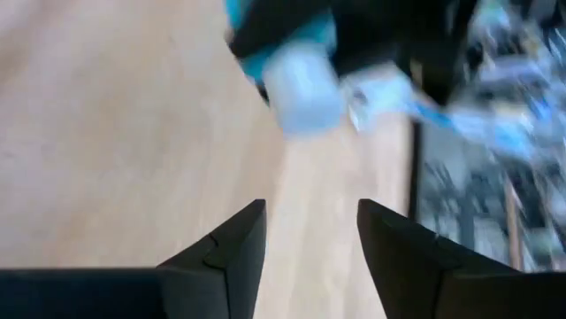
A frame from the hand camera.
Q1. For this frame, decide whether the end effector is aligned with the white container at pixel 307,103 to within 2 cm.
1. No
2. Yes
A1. 1

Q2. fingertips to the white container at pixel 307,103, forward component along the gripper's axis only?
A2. 0.7 cm

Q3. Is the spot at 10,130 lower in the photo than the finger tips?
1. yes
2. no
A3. 2

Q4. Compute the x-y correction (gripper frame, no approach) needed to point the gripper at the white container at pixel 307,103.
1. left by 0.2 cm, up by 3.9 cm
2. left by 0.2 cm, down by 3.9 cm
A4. 1

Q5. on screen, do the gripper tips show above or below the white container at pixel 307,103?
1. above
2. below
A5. 2

